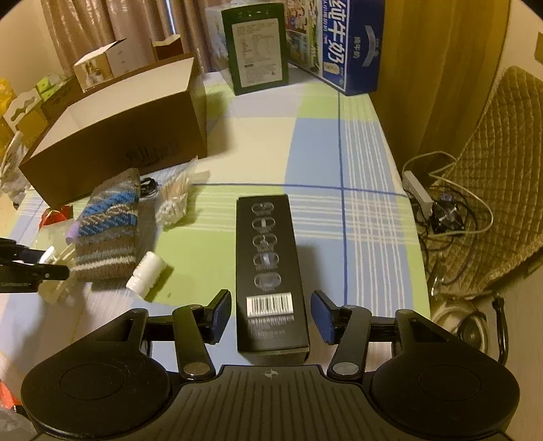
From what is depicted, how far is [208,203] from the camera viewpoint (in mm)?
317

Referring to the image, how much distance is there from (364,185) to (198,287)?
0.784 feet

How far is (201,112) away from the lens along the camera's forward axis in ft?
1.181

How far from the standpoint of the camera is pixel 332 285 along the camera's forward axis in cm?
24.3

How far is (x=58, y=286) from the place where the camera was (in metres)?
0.249

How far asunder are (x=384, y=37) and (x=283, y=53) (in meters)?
0.311

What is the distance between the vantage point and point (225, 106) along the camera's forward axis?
460mm

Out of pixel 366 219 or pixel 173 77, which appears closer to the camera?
pixel 366 219

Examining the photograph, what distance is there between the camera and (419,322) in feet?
0.245

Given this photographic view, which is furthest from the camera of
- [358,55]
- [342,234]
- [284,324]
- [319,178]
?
[358,55]

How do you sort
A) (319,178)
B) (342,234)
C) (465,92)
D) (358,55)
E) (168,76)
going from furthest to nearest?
(465,92) > (168,76) > (358,55) > (319,178) > (342,234)

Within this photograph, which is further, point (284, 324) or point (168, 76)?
point (168, 76)

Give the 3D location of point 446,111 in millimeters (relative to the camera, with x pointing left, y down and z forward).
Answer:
(-547, -384, 580)

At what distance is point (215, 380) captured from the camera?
53 millimetres

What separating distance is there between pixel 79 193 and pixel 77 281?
6.68 inches

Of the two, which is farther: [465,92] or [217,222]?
[465,92]

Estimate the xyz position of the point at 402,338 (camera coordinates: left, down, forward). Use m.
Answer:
(-0.041, 0.033, 0.067)

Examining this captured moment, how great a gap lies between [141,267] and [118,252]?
33mm

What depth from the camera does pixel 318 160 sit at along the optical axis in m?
0.345

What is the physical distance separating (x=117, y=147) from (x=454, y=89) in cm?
85.5

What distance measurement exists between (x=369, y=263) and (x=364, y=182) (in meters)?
0.120

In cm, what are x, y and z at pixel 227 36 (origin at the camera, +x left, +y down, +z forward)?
(8.2, -37.1, 36.3)

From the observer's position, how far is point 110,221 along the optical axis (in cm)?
24.7
